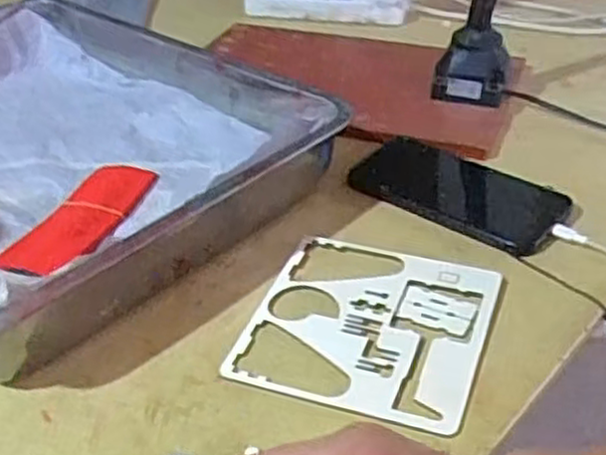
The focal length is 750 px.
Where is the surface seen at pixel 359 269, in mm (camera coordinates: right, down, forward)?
(39, 29, 517)

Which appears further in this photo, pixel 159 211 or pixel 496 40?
pixel 496 40

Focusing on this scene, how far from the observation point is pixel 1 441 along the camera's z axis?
0.407 meters

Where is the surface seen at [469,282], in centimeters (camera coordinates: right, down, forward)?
(11.0, 3.6, 49.8)

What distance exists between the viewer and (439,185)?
0.578m

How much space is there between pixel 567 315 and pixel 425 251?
111mm

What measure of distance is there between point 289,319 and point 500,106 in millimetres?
331

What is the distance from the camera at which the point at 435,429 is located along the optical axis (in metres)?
0.401

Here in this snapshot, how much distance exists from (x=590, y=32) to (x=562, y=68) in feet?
0.365

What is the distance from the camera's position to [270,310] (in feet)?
1.585

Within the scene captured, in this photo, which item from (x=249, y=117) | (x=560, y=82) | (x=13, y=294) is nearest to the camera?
(x=13, y=294)

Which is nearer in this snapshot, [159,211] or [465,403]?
[465,403]

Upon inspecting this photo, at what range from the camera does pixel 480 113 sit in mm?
680

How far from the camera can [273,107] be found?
628mm

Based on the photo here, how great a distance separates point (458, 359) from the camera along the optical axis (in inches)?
17.46

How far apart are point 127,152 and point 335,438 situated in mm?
433

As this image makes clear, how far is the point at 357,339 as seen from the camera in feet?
1.510

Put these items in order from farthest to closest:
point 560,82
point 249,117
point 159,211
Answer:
point 560,82 > point 249,117 > point 159,211

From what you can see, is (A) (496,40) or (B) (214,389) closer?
(B) (214,389)

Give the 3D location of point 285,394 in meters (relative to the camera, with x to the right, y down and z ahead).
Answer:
(-0.010, 0.096, 0.428)

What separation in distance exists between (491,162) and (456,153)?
0.029 meters

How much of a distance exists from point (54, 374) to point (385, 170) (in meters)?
0.297

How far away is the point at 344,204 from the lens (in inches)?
23.36
